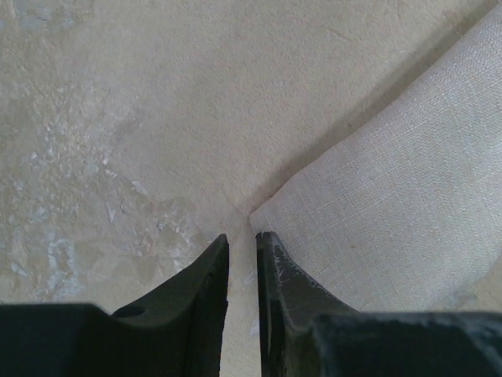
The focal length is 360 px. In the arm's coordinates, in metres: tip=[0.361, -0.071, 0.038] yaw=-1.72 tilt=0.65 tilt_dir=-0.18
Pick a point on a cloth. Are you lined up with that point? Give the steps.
Cloth: pixel (399, 217)
Going straight down, the gripper lands at: (249, 224)
Offset right in the picture ~ 0.063 m
Offset up in the picture ~ 0.009 m
Picture right, in the arm's axes = (cos(yaw), sin(yaw)) = (cos(-1.72), sin(-1.72)) = (-0.149, -0.989)
Picture up, in the arm's axes = (-sin(yaw), cos(yaw)) = (0.989, -0.149)
Move = offset right * picture right + offset up * picture up = 0.063 * (-0.149, -0.989) + 0.009 * (0.989, -0.149) = (0.000, -0.064) m
New position = tip + move = (0.361, -0.071) + (0.000, -0.064) = (0.361, -0.135) m
Length of the move = sqrt(0.000**2 + (-0.064)**2) = 0.064 m
Lined up (within 0.02 m)? 0.064 >= 0.02, so no
